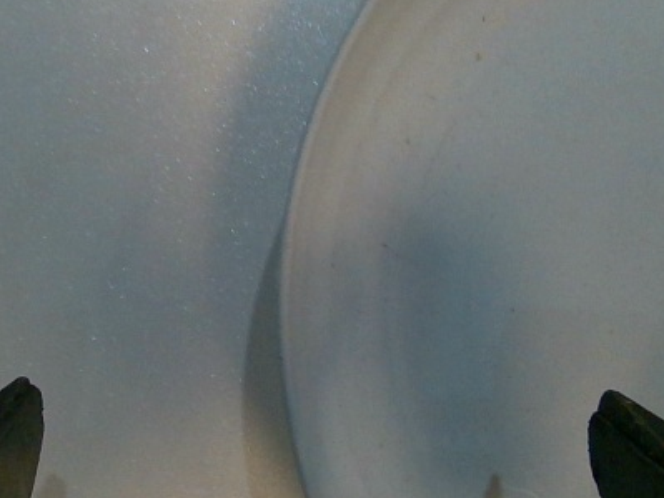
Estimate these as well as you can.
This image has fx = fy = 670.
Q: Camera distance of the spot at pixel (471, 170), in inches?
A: 5.3 inches.
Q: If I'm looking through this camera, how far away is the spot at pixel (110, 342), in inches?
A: 4.9 inches.
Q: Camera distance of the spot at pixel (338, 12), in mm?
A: 134 millimeters.
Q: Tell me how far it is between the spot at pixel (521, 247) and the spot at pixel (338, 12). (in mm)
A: 59 millimeters.
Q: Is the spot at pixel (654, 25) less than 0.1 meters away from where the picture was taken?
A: No.
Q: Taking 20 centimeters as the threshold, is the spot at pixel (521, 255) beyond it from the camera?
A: No.
